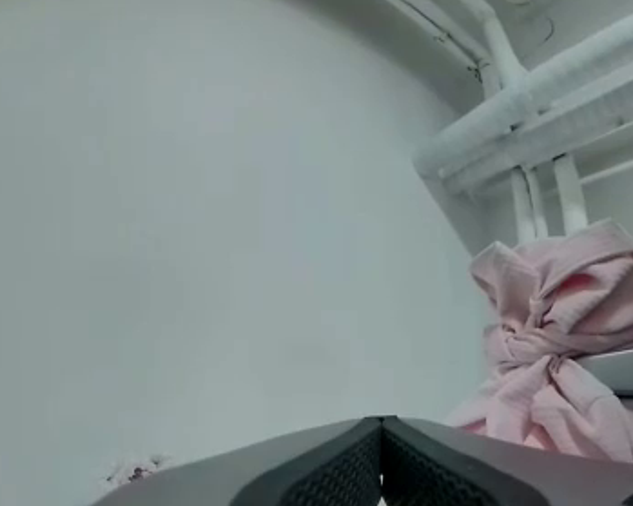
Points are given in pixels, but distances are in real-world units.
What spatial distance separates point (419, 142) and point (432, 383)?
1.007 meters

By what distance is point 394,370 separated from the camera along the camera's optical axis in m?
0.790

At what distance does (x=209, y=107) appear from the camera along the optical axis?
776 millimetres

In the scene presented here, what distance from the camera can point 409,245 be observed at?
3.100ft

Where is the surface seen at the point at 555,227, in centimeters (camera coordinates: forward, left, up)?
(75.8, -85.2, 11.7)

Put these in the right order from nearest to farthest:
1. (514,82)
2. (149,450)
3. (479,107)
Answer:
1. (149,450)
2. (514,82)
3. (479,107)

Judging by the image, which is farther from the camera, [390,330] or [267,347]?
[390,330]

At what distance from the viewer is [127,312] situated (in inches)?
22.44

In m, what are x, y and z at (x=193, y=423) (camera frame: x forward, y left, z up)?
(0.548, 0.296, -0.373)

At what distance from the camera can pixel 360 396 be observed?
2.370 feet

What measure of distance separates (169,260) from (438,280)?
872 millimetres

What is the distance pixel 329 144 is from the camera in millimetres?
913

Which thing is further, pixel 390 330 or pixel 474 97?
pixel 474 97

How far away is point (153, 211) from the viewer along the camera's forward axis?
65.1cm

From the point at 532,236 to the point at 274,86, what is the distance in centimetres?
105.9

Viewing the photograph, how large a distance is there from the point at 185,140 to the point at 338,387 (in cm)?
79.2

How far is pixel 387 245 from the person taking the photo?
904 millimetres

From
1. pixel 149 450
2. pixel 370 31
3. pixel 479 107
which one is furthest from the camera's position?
pixel 370 31

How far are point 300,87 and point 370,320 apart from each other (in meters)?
0.833

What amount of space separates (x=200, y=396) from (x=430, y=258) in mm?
866

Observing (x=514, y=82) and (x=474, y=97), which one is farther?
(x=474, y=97)

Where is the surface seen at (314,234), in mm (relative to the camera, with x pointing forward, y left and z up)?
(805, 6, 53)

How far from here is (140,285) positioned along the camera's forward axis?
1.959ft
